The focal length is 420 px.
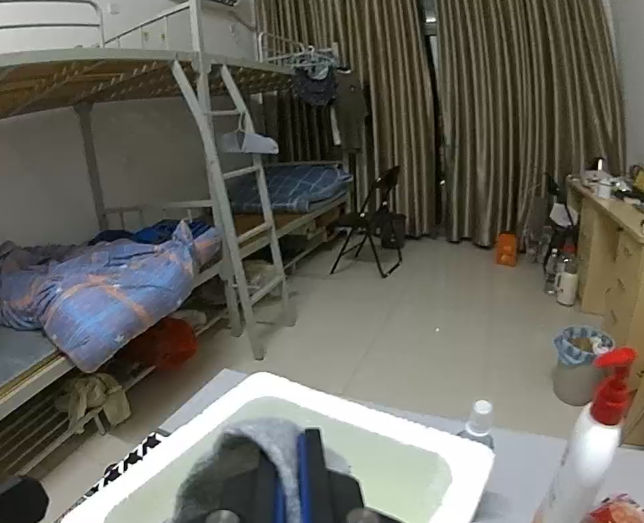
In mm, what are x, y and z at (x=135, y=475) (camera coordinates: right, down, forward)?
(-104, 116, 190)

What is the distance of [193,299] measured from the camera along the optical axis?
2397 mm

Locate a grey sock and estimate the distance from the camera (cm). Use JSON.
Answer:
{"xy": [235, 461], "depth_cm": 9.8}

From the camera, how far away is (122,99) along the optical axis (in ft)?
8.043

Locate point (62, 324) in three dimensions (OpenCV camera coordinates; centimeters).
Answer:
(-86.4, 18.0, 117.6)

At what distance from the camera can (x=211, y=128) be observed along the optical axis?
1.783 metres

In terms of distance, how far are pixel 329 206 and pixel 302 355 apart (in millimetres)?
1659

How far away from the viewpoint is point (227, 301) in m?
2.179

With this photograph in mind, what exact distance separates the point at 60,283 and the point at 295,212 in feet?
6.571

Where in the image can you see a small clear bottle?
(478, 421)

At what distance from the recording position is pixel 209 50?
3.254m

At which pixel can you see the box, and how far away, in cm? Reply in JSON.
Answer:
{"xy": [464, 481], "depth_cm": 18.0}

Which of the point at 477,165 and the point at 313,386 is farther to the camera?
the point at 477,165

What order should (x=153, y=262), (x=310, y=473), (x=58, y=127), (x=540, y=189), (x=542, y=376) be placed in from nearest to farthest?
(x=310, y=473), (x=153, y=262), (x=542, y=376), (x=58, y=127), (x=540, y=189)

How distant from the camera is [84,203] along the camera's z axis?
226.3 cm

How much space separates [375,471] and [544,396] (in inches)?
66.76

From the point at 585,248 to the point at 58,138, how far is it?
332.5 centimetres

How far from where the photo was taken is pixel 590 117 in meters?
2.862

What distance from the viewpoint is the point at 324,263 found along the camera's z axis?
326.1 cm

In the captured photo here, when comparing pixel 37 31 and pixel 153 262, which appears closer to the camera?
pixel 153 262
